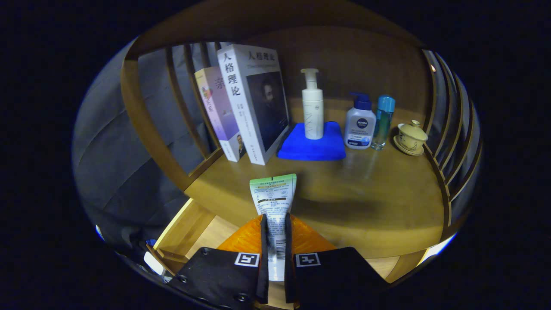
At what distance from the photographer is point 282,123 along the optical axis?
319mm

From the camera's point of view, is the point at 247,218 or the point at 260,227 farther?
the point at 247,218

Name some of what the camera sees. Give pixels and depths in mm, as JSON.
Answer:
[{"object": "pump bottle", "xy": [313, 107], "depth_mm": 255}]

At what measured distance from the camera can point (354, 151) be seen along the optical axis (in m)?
0.272

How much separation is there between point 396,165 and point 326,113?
0.236 metres

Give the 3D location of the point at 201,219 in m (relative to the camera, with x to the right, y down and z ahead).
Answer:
(-0.184, 0.159, 0.270)

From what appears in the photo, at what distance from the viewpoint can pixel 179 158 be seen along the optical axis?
0.675 m

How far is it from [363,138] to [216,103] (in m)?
0.295

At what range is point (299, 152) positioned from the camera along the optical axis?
0.902ft

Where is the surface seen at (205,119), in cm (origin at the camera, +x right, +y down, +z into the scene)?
(-16.4, -10.5, 27.3)

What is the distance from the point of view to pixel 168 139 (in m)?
0.596

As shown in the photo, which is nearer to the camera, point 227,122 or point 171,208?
point 227,122

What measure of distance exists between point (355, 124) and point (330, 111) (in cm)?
12.6

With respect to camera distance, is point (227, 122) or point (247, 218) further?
point (227, 122)

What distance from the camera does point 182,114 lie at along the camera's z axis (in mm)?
217

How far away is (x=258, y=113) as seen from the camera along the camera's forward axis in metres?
0.229

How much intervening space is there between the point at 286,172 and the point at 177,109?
724mm

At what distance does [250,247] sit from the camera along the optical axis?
3.03 inches
